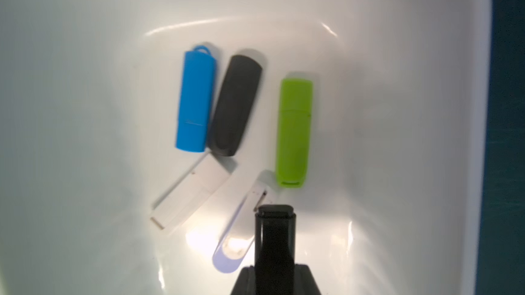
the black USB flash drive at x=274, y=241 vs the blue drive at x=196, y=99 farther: blue drive
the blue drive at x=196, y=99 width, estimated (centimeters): 2
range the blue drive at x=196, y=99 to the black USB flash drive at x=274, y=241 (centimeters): 8
